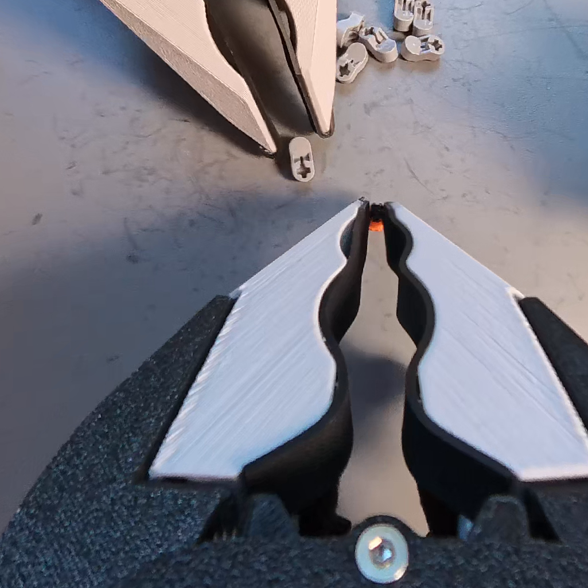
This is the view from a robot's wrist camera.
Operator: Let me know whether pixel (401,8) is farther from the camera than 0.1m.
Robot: Yes.
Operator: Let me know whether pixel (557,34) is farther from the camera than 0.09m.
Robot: Yes.
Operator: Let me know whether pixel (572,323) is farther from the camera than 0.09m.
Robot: Yes.
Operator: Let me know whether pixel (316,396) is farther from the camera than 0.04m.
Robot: Yes.
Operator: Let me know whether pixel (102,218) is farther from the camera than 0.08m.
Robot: Yes.
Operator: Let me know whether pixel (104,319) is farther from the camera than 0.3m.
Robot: No.
